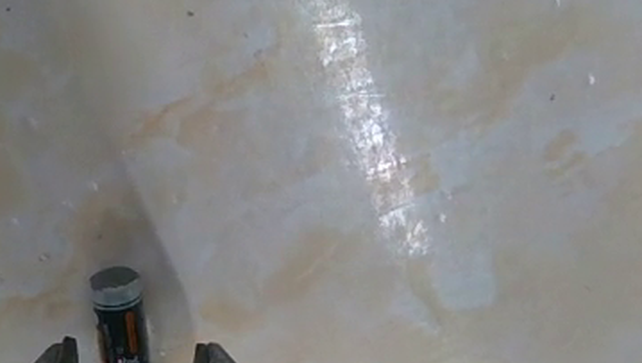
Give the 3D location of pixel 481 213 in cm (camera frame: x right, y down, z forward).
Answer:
(3.1, 0.7, 16.3)

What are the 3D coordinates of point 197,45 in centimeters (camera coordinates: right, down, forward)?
(-2.2, -2.4, 13.9)

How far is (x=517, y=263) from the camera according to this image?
0.169 metres

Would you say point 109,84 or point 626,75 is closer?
point 109,84

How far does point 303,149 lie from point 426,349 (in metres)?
0.054

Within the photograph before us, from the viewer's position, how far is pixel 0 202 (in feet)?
0.455

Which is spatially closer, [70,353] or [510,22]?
[70,353]

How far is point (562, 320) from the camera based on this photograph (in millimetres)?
176

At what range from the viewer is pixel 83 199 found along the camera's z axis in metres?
0.142

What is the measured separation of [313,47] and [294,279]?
4.6cm

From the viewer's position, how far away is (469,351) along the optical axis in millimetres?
174

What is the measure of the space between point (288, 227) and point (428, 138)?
3.1 centimetres

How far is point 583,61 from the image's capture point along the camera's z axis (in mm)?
158

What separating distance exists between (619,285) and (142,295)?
3.95 inches

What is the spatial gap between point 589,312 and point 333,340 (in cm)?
5.5

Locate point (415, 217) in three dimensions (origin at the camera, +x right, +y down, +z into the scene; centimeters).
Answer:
(1.8, 0.7, 16.0)

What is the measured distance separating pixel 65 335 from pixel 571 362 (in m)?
0.110

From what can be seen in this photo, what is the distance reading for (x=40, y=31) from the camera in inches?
5.16

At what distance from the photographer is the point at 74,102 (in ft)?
0.447

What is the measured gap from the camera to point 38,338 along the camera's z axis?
149 millimetres
